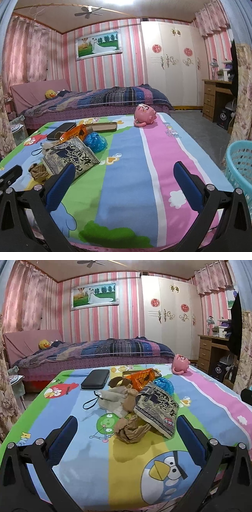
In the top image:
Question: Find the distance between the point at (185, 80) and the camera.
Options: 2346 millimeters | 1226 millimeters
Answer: 2346 millimeters

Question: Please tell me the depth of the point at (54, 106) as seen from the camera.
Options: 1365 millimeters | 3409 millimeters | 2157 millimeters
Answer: 1365 millimeters

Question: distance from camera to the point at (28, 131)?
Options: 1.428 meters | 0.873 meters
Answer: 1.428 meters

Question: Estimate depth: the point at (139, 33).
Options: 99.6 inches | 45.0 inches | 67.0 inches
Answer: 99.6 inches

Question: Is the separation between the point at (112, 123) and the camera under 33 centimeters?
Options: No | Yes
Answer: No

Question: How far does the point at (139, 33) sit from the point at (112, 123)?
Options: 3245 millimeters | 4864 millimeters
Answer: 3245 millimeters

